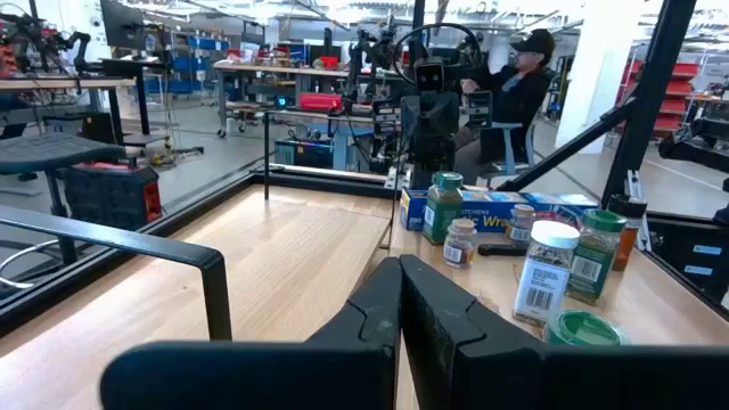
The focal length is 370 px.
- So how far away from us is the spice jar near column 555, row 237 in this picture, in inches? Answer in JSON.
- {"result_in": 14.3}
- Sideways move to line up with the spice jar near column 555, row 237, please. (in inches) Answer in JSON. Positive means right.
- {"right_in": 6.9}
